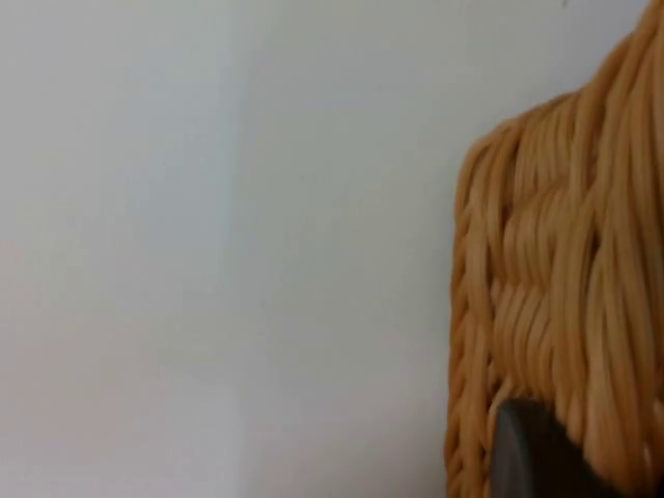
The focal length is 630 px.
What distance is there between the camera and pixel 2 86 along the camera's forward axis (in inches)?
4.65

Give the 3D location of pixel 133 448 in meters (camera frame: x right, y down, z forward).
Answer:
(-0.045, 0.042, 0.142)

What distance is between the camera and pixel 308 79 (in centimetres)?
14.4

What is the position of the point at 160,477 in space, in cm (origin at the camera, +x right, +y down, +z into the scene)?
(-4.0, 4.9, 14.5)

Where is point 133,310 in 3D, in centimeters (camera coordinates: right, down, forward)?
(-4.4, 1.1, 13.7)

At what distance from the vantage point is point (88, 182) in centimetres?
13.0

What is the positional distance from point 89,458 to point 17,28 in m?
0.088

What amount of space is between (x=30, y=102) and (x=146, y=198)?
0.028 metres

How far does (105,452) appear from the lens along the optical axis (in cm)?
14.0

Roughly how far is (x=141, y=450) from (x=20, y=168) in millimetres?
65

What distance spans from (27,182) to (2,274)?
1.8cm

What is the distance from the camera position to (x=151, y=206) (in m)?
0.136

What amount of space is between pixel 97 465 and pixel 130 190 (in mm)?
60

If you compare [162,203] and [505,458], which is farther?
[162,203]

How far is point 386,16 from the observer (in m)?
0.144

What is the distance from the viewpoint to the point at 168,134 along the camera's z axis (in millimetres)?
135

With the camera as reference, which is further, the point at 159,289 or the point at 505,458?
the point at 159,289

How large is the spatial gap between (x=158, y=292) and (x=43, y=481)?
1.81 inches

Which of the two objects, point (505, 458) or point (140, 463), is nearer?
point (505, 458)

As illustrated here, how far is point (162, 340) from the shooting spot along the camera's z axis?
5.55 inches

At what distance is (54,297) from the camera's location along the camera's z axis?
131 millimetres
